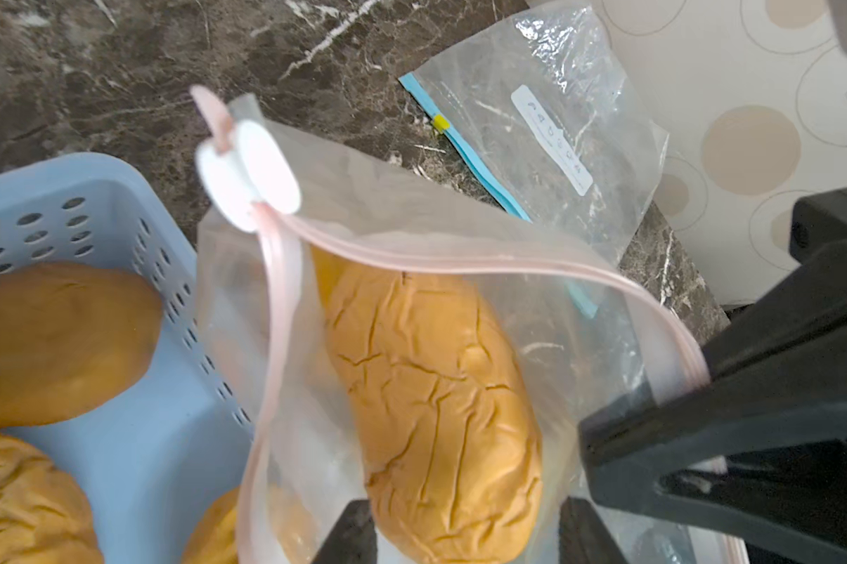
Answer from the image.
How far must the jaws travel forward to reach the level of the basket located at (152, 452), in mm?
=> The basket located at (152, 452): 103 mm.
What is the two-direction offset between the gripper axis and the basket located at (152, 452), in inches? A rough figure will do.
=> The gripper should go 6 in left and 4 in down.
